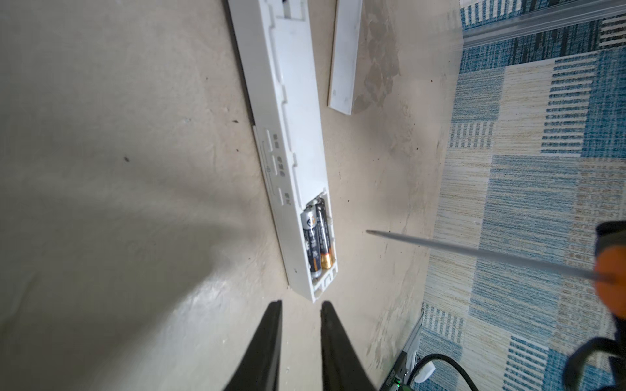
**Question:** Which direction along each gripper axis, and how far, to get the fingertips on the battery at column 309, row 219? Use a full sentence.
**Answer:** In the end effector's own frame, reaching the battery at column 309, row 219 takes a move of 0.006 m to the right, 0.023 m up and 0.035 m forward.

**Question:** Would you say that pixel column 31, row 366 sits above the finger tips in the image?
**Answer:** No.

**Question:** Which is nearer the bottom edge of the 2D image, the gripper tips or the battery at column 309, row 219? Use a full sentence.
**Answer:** The gripper tips are closer to the bottom edge than the battery at column 309, row 219.

